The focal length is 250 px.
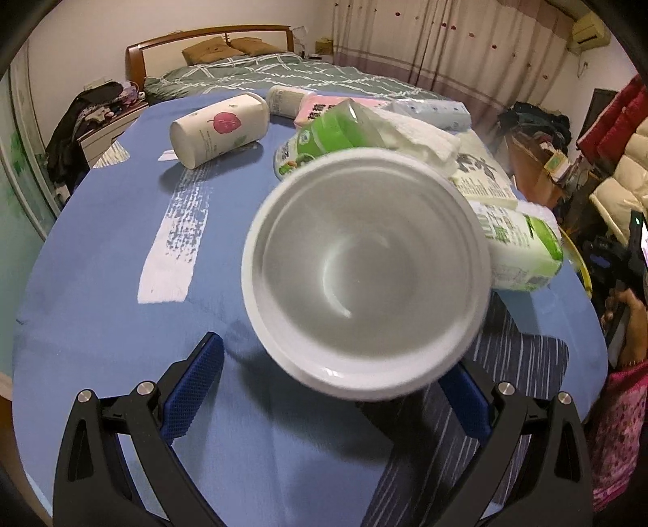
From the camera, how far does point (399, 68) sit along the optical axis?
2189 millimetres

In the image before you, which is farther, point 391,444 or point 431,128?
point 431,128

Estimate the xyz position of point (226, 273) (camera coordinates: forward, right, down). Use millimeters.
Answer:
(151, -61, 4)

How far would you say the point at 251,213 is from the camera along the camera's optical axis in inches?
7.30

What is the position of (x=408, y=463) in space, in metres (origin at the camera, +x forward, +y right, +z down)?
(0.093, 0.044, 0.100)

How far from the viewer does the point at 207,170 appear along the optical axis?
218mm

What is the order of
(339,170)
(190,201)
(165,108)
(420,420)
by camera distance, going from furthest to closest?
1. (165,108)
2. (190,201)
3. (420,420)
4. (339,170)

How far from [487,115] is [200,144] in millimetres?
3086

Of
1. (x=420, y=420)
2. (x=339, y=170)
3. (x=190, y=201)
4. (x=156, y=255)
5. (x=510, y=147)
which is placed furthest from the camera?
(x=510, y=147)

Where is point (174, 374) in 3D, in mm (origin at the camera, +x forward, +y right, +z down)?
(74, -55, 39)

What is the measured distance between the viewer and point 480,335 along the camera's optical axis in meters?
0.139

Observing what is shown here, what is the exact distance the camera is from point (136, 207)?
0.588 ft

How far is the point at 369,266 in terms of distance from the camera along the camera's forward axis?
0.098 metres

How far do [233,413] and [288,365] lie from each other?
56 millimetres

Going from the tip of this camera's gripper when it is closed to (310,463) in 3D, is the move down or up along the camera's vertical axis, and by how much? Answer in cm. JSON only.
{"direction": "down", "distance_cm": 5.9}

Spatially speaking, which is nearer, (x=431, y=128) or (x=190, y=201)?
(x=431, y=128)

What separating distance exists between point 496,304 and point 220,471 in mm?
209

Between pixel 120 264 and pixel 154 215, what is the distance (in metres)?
0.054

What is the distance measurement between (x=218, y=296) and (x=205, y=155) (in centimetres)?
15.1

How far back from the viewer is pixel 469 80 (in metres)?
1.821

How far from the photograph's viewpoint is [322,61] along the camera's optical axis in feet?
8.157

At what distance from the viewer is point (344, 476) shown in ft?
0.293

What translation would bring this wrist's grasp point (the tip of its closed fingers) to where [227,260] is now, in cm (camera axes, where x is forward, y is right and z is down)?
(2.7, -6.2, -4.0)

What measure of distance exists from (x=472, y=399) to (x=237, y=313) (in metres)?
0.124

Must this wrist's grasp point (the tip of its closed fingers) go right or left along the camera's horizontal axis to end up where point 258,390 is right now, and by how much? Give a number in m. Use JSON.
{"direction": "left", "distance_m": 0.031}

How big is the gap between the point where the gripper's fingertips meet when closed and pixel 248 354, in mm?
41

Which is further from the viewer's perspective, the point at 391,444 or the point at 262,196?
the point at 262,196
